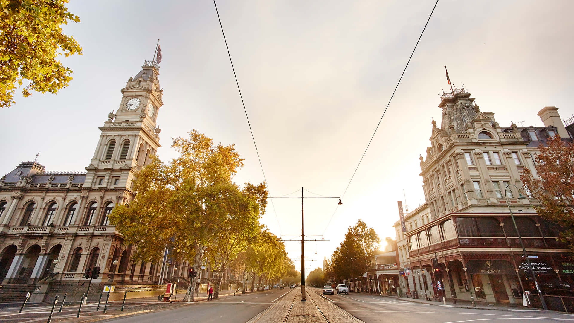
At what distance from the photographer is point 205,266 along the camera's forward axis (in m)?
36.0

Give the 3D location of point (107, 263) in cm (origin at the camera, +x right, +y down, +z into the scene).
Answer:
(-2252, 1278, 3183)

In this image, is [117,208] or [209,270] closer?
[117,208]

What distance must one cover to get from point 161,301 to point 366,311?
19513mm

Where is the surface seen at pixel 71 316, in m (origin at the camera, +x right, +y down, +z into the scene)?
(-11.56, 8.33, 13.64)

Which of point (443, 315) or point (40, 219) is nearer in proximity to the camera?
point (443, 315)

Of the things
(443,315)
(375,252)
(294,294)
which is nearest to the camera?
(443,315)

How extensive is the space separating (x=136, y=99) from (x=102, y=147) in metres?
9.69

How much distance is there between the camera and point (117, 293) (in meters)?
27.0

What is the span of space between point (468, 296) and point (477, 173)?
1359 cm

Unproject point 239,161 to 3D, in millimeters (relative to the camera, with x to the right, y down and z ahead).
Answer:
(-5736, -54, 30578)

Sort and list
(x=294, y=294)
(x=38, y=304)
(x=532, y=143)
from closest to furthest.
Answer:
(x=38, y=304) < (x=532, y=143) < (x=294, y=294)

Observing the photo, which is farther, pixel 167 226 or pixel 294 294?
pixel 294 294

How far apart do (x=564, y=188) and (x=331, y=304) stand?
72.0ft

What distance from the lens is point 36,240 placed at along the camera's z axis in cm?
3488

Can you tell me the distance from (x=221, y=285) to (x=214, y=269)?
33.7 metres

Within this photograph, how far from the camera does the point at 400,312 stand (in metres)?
16.2

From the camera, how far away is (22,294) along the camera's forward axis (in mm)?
28281

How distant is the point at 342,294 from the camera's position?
47.7 m

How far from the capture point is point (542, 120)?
36.2 m

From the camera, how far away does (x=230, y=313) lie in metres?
15.1

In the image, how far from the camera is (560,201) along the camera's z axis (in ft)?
72.4

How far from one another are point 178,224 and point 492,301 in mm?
31785
